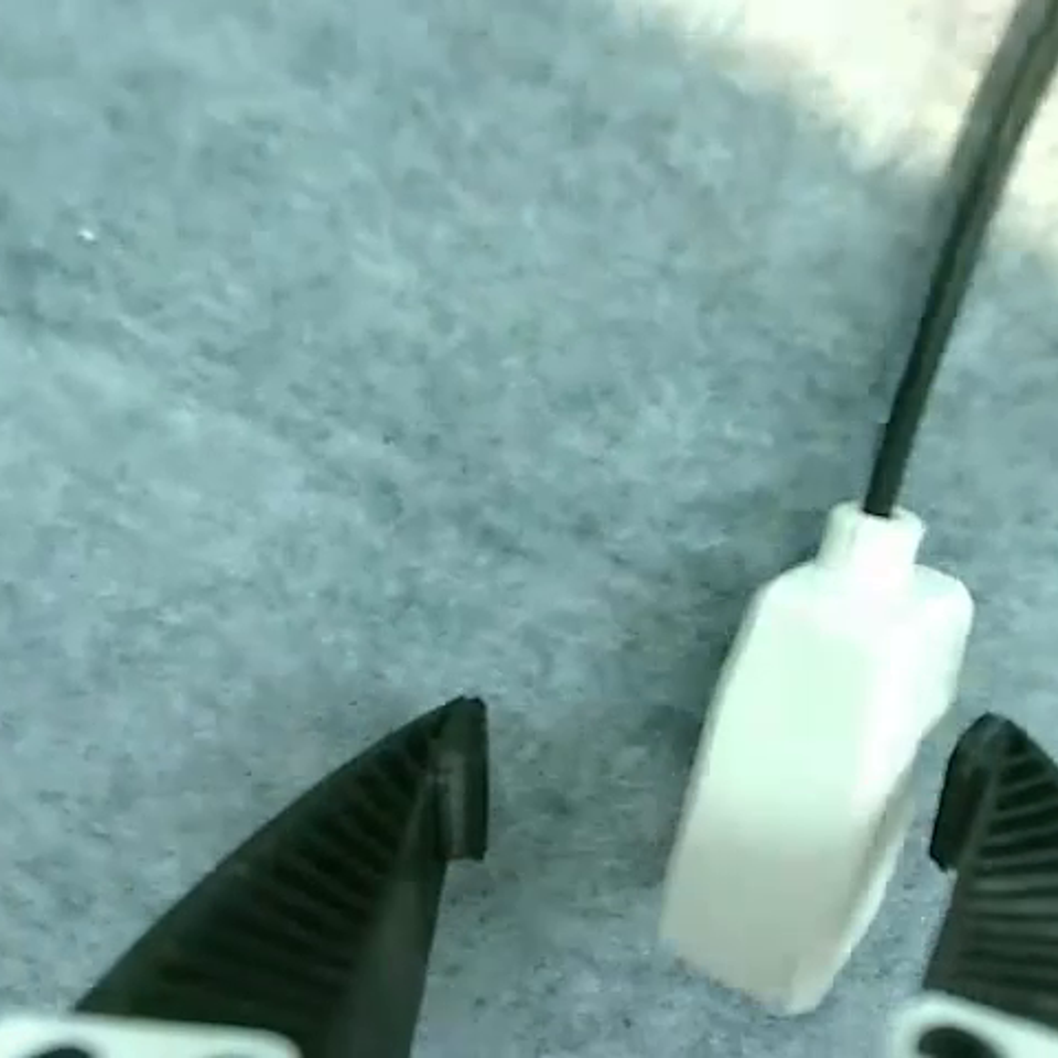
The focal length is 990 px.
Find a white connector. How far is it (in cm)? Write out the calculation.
Pixel: (816, 770)
Endpoints: (732, 985), (899, 509)
Size in the image = √((899 − 732)² + (985 − 509)²) = 504 px
Physical size ≈ 6.2 cm
Distance from the camera = focal length × physical size / size in the image = 990 × 6.2 / 504 = 12.2 cm
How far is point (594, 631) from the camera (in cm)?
13.2
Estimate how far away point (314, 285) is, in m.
0.115
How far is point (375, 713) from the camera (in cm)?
13.6
